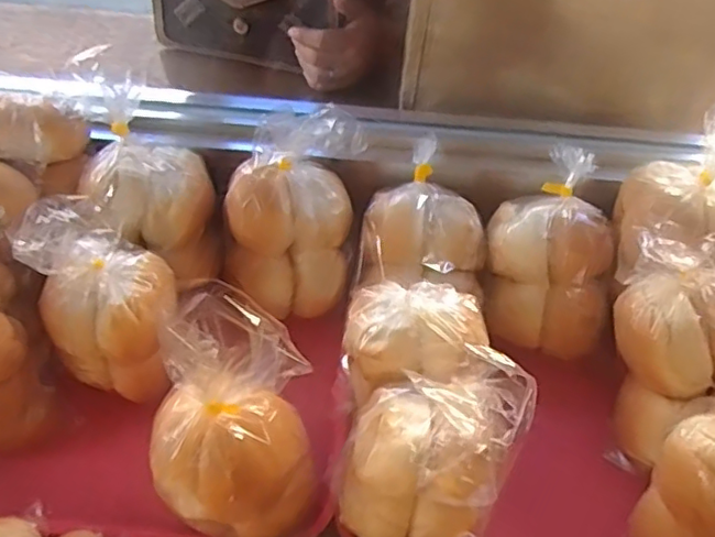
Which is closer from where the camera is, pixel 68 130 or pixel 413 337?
pixel 413 337

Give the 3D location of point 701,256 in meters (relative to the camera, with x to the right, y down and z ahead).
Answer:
(0.238, -0.008, 0.460)

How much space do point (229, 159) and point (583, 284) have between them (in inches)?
12.86

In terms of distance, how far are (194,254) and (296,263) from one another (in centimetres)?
8.8

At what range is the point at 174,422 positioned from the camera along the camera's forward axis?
1.378 ft

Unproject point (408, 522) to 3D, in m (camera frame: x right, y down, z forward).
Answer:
(0.037, 0.181, 0.475)

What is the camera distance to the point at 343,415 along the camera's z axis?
536 millimetres

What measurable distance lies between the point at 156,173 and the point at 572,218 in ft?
1.13

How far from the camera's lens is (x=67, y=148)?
1.846ft

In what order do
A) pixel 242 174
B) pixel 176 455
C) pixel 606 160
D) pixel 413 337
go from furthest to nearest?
pixel 606 160 > pixel 242 174 > pixel 413 337 > pixel 176 455

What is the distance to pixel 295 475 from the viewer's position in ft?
1.48

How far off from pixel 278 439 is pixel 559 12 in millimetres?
424

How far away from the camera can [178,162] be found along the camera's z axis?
0.56 metres

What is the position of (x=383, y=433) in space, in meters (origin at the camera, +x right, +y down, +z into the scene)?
(0.017, 0.110, 0.443)

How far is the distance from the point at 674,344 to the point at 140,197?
0.43 m

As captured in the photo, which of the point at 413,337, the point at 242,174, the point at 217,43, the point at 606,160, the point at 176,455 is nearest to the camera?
the point at 176,455

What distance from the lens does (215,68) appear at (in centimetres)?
64.5

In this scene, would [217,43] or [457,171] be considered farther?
[217,43]

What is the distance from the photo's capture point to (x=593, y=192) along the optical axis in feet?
1.98

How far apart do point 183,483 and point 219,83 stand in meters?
0.40

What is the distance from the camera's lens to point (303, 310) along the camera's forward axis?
1.926 feet

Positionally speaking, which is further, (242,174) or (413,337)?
(242,174)

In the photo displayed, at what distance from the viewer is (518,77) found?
629 mm
